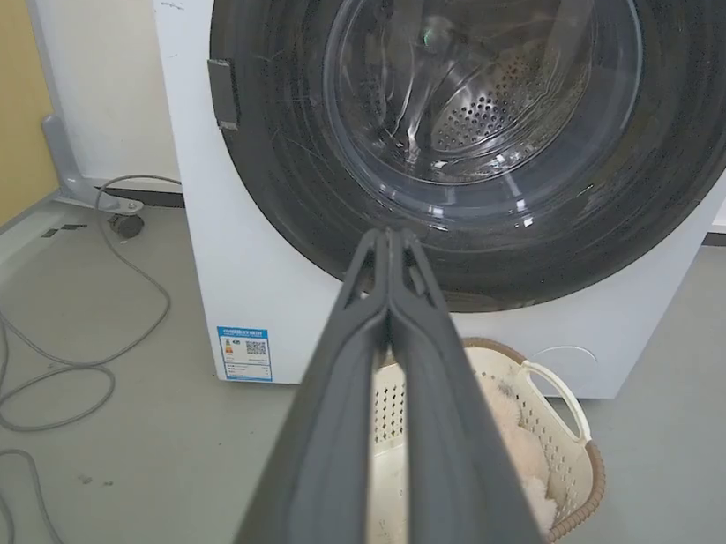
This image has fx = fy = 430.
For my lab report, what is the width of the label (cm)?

Roughly 7.1 cm

